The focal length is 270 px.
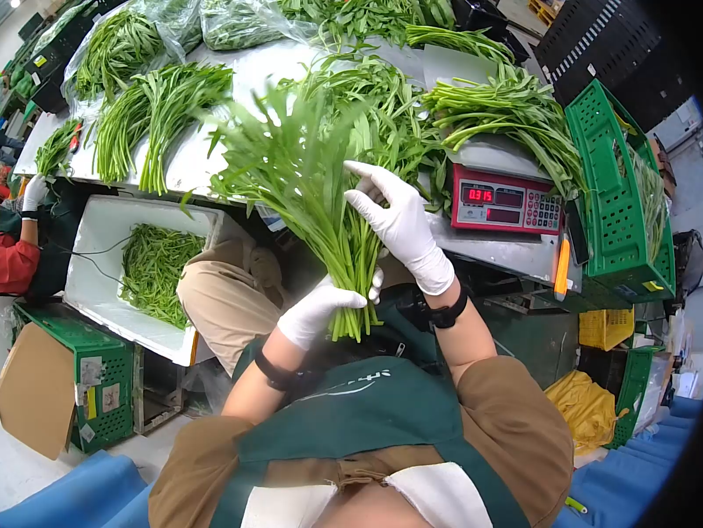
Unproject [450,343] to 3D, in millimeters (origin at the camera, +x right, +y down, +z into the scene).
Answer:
(148, 115, 367)

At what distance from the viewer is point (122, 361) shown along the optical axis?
0.632 metres

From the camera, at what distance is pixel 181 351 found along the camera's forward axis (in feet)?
1.899

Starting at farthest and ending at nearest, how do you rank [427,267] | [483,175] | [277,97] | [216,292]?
[216,292], [483,175], [427,267], [277,97]

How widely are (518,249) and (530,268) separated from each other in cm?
5.0

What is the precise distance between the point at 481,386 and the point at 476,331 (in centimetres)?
8.6

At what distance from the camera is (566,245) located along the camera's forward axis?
499 millimetres

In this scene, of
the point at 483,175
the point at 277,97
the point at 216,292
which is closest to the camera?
the point at 277,97

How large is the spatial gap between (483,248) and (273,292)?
64.0 centimetres

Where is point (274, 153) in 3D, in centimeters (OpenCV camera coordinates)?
(-7.8, -11.5, 25.7)

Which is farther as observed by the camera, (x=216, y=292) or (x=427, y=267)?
(x=216, y=292)

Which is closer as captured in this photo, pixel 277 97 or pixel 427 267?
pixel 277 97

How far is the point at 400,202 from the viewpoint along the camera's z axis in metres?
0.298

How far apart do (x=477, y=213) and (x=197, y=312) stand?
575mm

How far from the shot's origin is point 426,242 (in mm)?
320

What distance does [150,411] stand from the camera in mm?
798

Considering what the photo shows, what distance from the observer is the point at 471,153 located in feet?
1.330

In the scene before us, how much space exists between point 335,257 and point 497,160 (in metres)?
0.340

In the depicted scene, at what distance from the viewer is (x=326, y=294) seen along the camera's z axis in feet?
1.171

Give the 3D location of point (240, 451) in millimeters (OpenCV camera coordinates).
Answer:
(-111, 204, 221)

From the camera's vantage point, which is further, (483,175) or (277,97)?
(483,175)

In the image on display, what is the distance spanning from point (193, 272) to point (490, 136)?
0.635 meters

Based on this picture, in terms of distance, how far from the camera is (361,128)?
413mm
